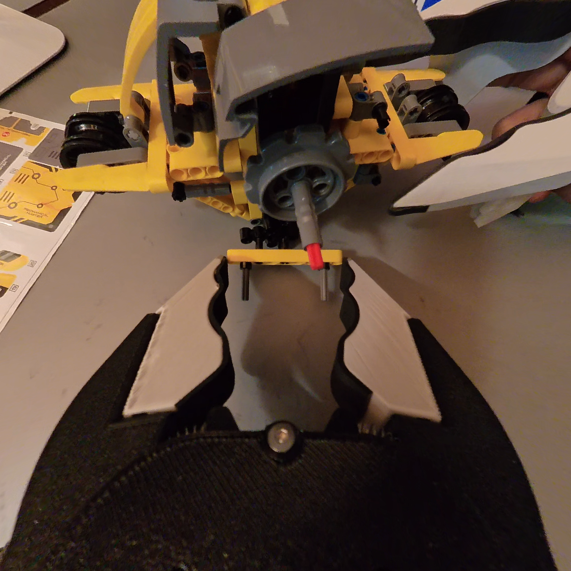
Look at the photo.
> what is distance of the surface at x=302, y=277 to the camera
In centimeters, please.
16.9 centimeters
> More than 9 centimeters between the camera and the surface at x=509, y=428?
yes
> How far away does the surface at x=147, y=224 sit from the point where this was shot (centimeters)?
17.6 centimeters
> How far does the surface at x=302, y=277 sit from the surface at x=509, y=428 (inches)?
6.1 inches
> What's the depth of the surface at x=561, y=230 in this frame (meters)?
0.190 meters
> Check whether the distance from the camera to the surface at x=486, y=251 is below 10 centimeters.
no
